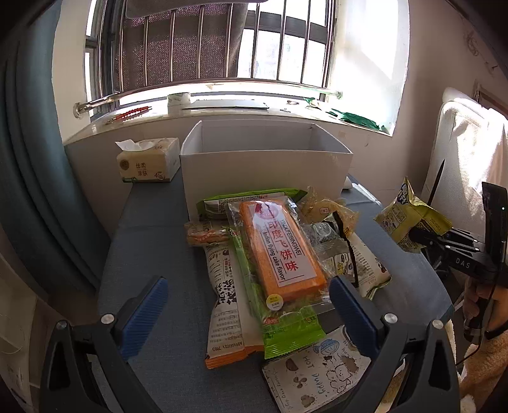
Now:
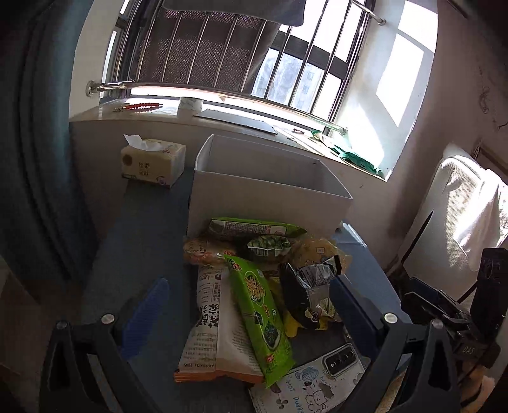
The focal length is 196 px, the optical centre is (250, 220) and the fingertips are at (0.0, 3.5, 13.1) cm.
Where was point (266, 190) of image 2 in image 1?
[256, 159]
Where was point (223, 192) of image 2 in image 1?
[212, 170]
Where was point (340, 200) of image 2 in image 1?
[339, 157]
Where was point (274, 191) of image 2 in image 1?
[264, 158]
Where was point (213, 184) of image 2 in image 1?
[201, 164]
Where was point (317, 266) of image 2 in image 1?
[315, 225]
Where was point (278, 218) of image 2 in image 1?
[274, 185]
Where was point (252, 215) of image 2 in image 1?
[249, 188]
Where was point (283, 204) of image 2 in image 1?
[277, 169]
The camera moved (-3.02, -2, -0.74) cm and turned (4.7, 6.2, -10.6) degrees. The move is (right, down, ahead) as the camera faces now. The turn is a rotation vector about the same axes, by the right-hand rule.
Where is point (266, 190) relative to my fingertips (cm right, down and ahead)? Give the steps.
Match in image 1: (256, 159)
Lens distortion: small
With the camera's turn undone = (256, 159) rotated by (-4.7, -6.2, 10.6) degrees = (244, 176)
Disparity in x = 244 - 266 = -22 px
Pixels from centre = 244 - 250 = -6 px
Depth = (focal length × move right - pixels from centre × move ahead) / disparity = (196 × (-3.02) - (-6) × (-0.74)) / (-22) = (-591.92 - 4.44) / (-22) = -596.36 / (-22) = 27.1 cm
Right of the camera = (x - centre x) × depth / focal length = (266 - 250) × 27.1 / 196 = 2.2 cm
Down from the camera = (y - centre y) × depth / focal length = (190 - 220) × 27.1 / 196 = -4.1 cm
Offset = (right, down, depth) - fingertips = (2.2, -4.1, 27.1) - (0.0, 3.5, 13.1) = (2.2, -7.6, 14.0) cm
Between the fingers? no
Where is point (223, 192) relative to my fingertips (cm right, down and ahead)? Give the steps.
Match in image 1: (212, 170)
Lens distortion: small
With the camera's turn undone = (212, 170) rotated by (-4.7, -6.2, 10.6) degrees = (199, 178)
Disparity in x = 199 - 223 = -24 px
Pixels from centre = 199 - 250 = -51 px
Depth = (focal length × move right - pixels from centre × move ahead) / disparity = (196 × (-3.02) - (-51) × (-0.74)) / (-24) = (-591.92 - 37.74) / (-24) = -629.66 / (-24) = 26.2 cm
Right of the camera = (x - centre x) × depth / focal length = (223 - 250) × 26.2 / 196 = -3.6 cm
Down from the camera = (y - centre y) × depth / focal length = (192 - 220) × 26.2 / 196 = -3.7 cm
Offset = (right, down, depth) - fingertips = (-3.6, -3.7, 26.2) - (0.0, 3.5, 13.1) = (-3.6, -7.2, 13.1) cm
Between the fingers? no
